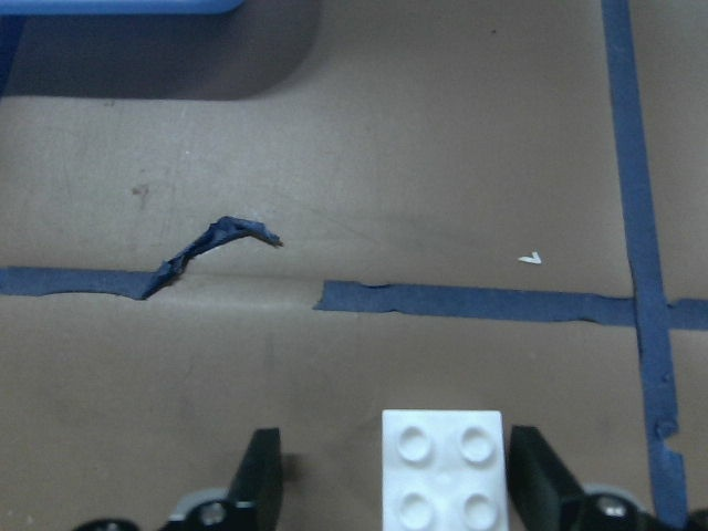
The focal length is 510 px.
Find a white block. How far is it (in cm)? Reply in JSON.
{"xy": [444, 456], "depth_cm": 13.7}
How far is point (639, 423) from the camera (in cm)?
15.5
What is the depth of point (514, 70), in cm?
19.3
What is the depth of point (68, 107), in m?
0.195
